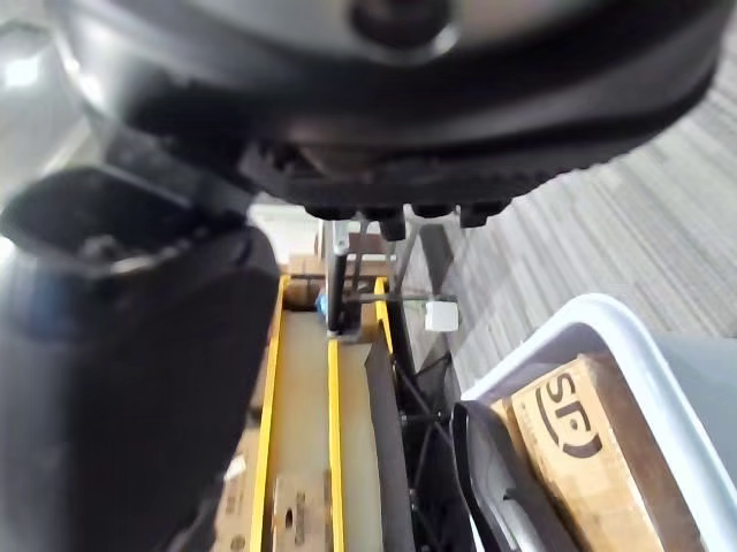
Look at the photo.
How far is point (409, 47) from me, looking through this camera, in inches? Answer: 1.7
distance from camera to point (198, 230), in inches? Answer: 2.2
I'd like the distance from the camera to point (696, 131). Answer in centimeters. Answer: 75.5
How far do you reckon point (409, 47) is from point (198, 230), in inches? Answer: 1.6
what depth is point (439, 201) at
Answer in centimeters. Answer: 7.2
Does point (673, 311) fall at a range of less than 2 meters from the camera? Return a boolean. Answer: True
